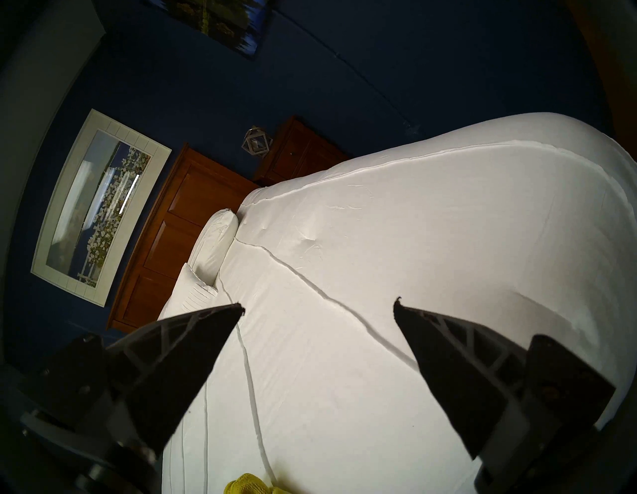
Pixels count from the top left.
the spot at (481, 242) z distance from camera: 0.195 meters.
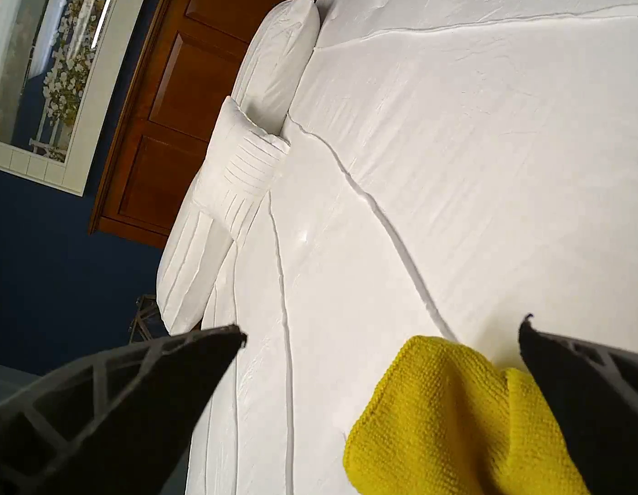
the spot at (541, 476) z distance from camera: 0.147 meters.
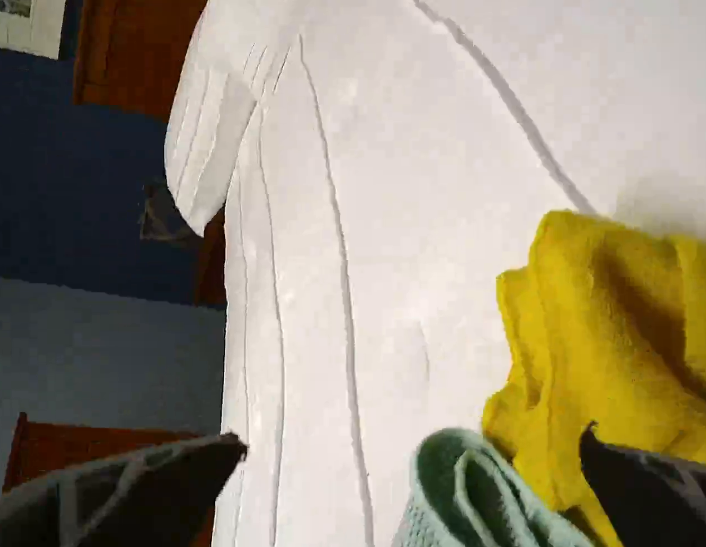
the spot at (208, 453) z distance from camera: 0.102 meters.
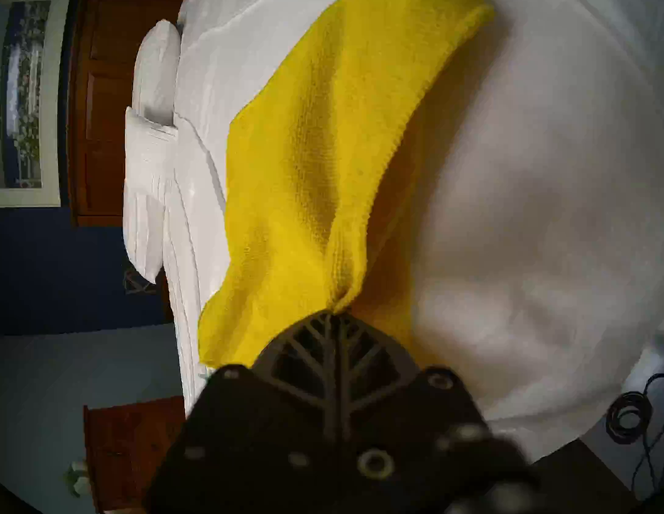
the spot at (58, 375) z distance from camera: 1.954 meters.
